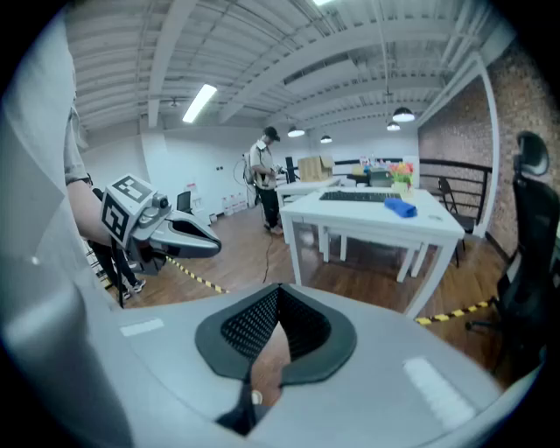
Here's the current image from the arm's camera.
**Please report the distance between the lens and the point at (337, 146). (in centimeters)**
511

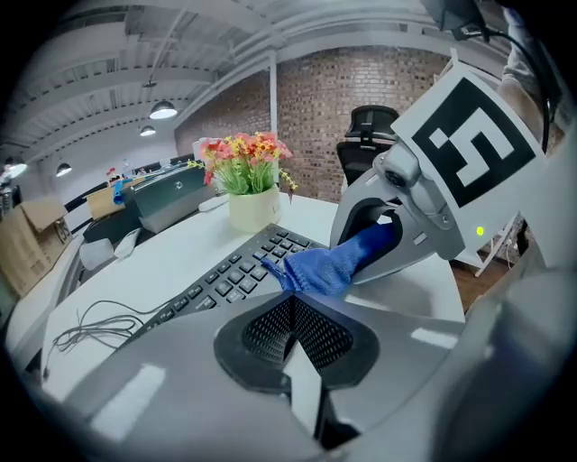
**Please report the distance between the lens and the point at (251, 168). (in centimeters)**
23

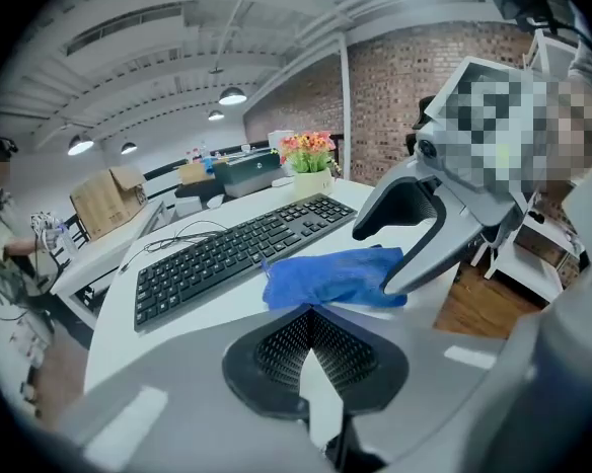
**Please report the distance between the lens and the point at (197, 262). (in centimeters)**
23

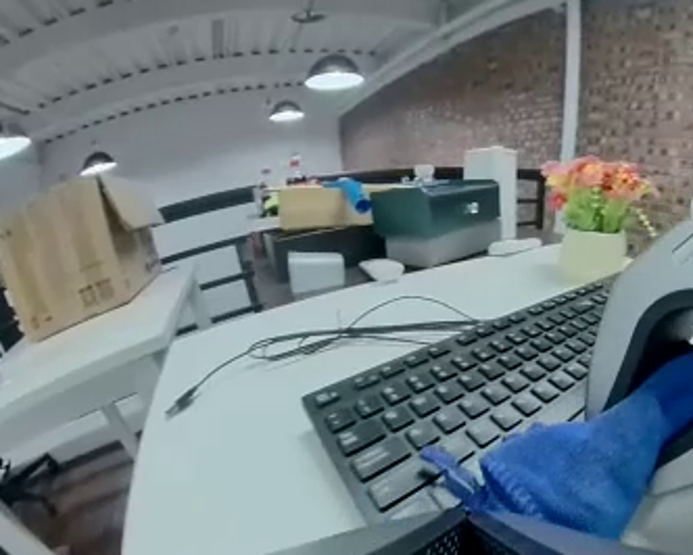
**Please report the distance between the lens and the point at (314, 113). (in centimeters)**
583

